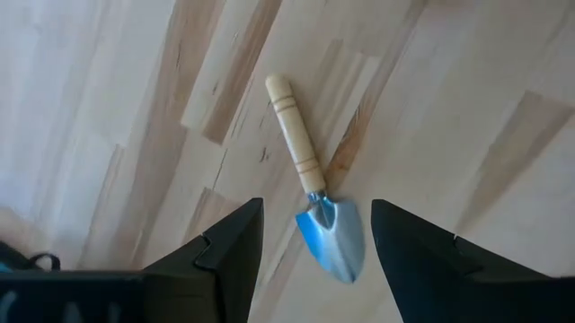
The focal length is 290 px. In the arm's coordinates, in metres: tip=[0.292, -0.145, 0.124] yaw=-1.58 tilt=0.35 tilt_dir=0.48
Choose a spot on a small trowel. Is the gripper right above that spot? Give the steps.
Small trowel: at (314, 194)
Spot straight below the gripper: (329, 181)
Error right in the image: about -0.010 m
Error up in the image: about -0.008 m
Image right, in the arm's axes = (cos(yaw), sin(yaw)) = (cos(-1.58), sin(-1.58)) = (-0.009, -1.000)
Image up, in the arm's axes = (-sin(yaw), cos(yaw)) = (1.000, -0.009)
Move = error right * image right + error up * image up = -0.010 * (-0.009, -1.000) + (-0.008) * (1.000, -0.009) = (-0.008, 0.010) m
Target = tip + move = (0.292, -0.145) + (-0.008, 0.010) = (0.284, -0.135) m
Length of the move = sqrt((-0.008)^2 + 0.010^2) = 0.013 m
Lined up (within 0.02 m)? 0.013 < 0.02, so yes
